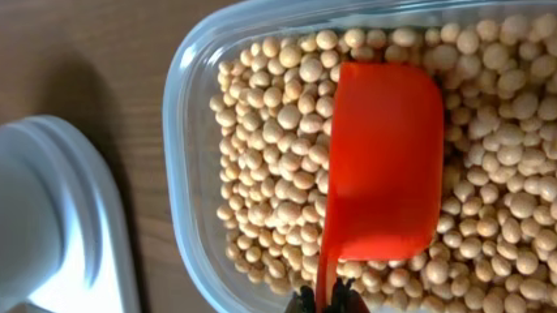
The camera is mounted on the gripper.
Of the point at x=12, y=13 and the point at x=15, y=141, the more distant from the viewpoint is the point at x=12, y=13.
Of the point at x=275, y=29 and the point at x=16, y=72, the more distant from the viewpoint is the point at x=16, y=72.
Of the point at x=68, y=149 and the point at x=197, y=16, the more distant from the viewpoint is the point at x=68, y=149.
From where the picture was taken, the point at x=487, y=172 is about 4.6 in away.
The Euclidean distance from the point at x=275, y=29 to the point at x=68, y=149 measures 8.6 in.
